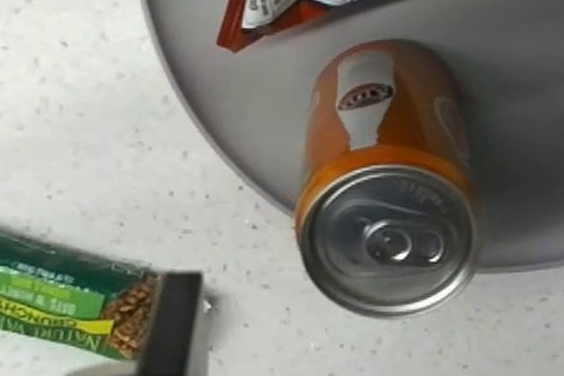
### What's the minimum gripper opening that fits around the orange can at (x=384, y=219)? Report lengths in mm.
around 49mm

